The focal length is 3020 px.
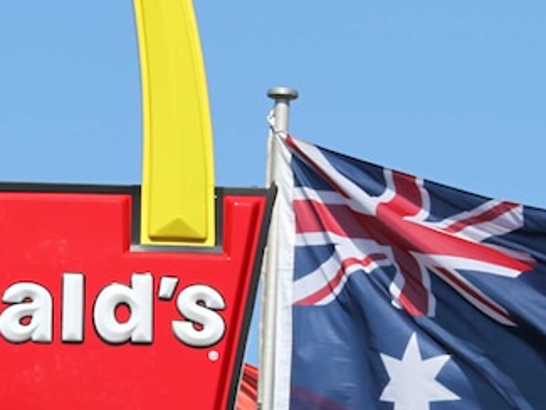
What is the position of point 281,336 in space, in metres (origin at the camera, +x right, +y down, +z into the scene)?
(0.05, 0.84, 19.26)

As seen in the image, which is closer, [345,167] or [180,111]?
[180,111]

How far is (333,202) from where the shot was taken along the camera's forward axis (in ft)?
64.7

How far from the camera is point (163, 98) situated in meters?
14.4

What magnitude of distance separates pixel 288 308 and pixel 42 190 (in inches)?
199

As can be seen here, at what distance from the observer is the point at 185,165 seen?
14400 millimetres

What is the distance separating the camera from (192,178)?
47.2 ft

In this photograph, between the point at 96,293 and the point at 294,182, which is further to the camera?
the point at 294,182

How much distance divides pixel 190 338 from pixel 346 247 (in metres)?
5.37

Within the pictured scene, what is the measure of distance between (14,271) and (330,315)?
17.6ft

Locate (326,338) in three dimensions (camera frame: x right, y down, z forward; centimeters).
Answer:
(34, 85, 1935)

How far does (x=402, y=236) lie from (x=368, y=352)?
32.4 inches

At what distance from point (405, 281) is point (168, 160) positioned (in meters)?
5.50

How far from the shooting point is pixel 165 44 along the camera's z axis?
14485mm

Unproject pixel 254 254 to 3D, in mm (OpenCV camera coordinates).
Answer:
(-88, 237, 14446)

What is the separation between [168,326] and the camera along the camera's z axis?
14363mm

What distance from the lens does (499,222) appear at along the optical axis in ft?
65.2

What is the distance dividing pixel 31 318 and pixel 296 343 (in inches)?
203

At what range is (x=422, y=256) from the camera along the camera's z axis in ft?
64.5

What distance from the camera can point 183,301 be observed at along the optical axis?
14373 millimetres

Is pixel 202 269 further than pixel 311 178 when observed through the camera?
No
